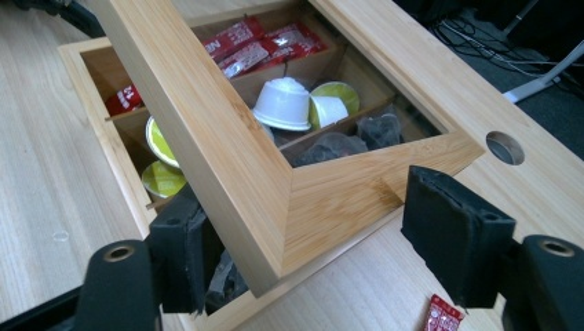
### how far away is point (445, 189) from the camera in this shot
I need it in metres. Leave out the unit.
0.081

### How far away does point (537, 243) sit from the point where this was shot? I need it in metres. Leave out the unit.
0.063

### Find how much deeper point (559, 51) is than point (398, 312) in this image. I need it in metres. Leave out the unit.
1.456

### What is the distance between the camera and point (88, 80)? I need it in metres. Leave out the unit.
0.203

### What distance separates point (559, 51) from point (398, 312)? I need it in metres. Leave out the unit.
2.191

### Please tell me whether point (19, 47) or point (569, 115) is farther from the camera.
point (569, 115)

